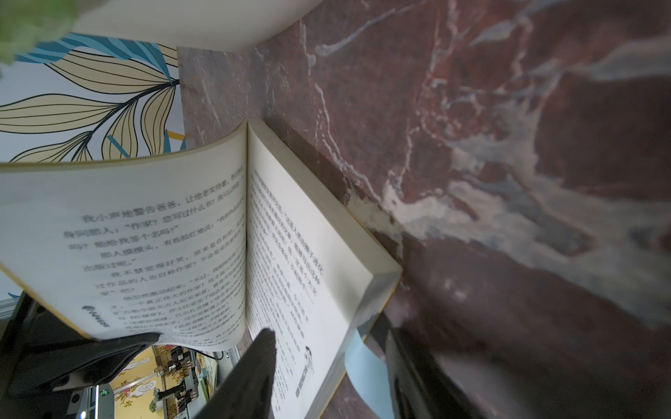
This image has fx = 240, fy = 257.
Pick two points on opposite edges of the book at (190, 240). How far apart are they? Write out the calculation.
Real span ~ 16.3 cm
Edges: (152, 331), (242, 122)
Apparent span = sqrt((242 - 152)**2 + (331 - 122)**2) = 228 px
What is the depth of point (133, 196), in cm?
10.9
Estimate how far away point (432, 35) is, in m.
0.067
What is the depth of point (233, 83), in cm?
21.3
